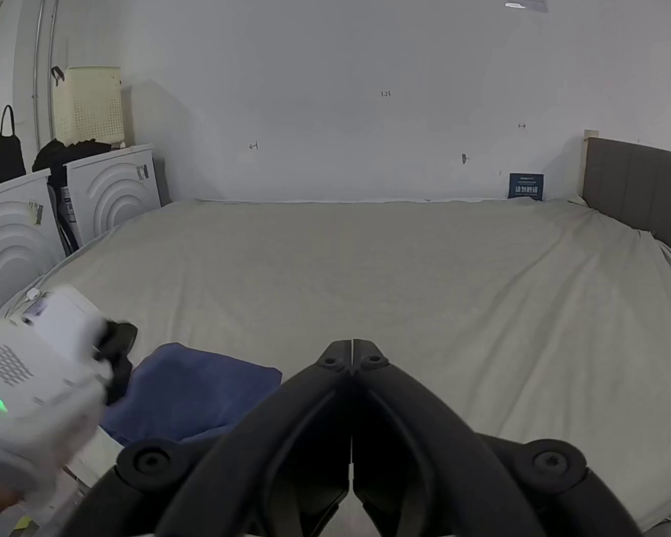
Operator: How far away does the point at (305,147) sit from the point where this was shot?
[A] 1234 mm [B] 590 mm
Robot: [A] 1234 mm
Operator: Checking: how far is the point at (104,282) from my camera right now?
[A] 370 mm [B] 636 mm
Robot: [B] 636 mm
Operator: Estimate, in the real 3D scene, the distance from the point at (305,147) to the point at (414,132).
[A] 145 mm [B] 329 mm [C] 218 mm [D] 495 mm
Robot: [D] 495 mm
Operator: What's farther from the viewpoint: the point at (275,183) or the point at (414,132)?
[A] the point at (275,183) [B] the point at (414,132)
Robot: [A] the point at (275,183)
